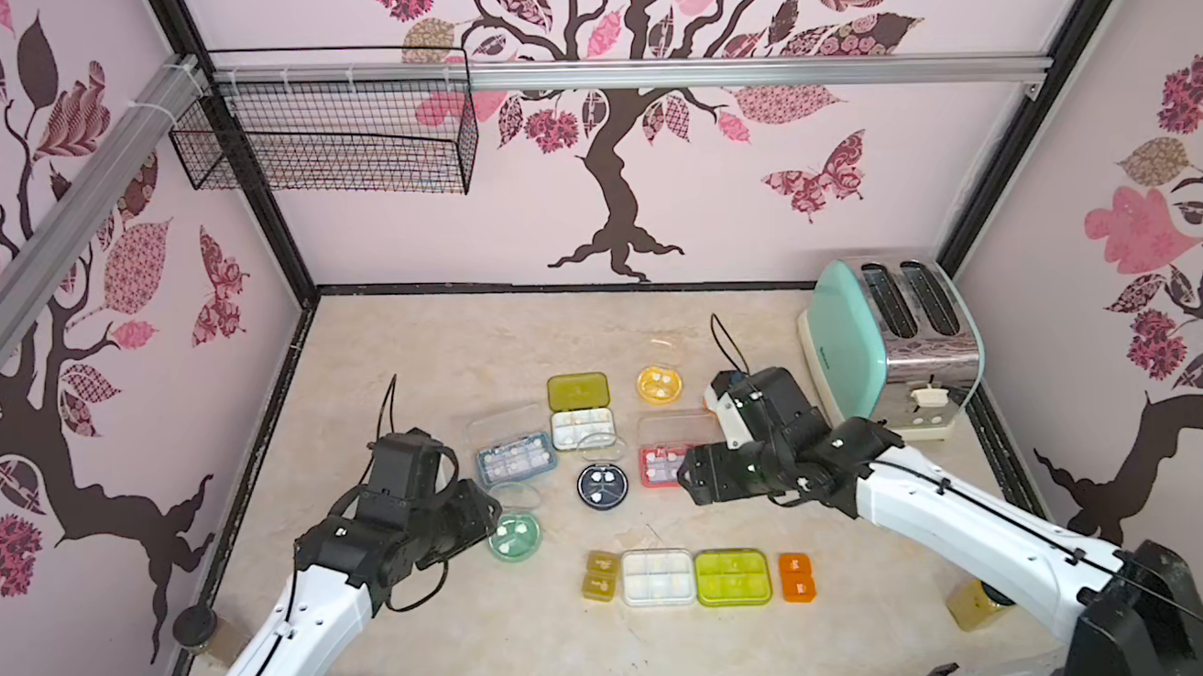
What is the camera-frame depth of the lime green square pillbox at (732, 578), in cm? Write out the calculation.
True span ≈ 10.0 cm
Edge pixels: (695, 578), (770, 578)
Span in the image = 770 - 695 = 75 px
Focal length ≈ 660 px
Distance from the camera = focal length * true span / span in the image = 660 * 10.0 / 75 = 88.0 cm
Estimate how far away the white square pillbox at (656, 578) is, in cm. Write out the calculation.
True span ≈ 9.9 cm
Edge pixels: (619, 578), (694, 578)
Span in the image = 694 - 619 = 75 px
Distance from the camera = focal length * true span / span in the image = 660 * 9.9 / 75 = 87.1 cm
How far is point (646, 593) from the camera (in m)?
0.869
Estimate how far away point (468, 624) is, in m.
0.855
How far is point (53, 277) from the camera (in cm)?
65.0
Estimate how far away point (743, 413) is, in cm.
67.8
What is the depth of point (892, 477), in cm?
55.4
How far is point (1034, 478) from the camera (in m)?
1.031
